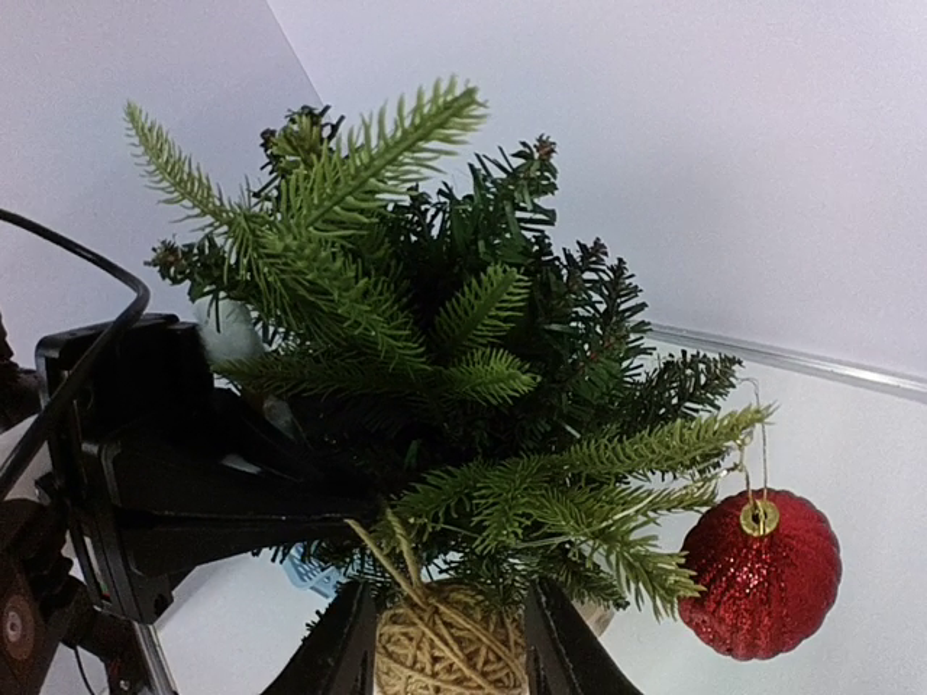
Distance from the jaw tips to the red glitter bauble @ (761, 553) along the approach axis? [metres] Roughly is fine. ~0.02 m
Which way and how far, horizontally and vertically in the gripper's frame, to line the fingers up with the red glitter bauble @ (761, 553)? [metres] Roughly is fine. right by 0.09 m, down by 0.02 m
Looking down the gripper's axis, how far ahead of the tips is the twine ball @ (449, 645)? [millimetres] ~16 mm
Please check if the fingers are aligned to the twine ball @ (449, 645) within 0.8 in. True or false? false
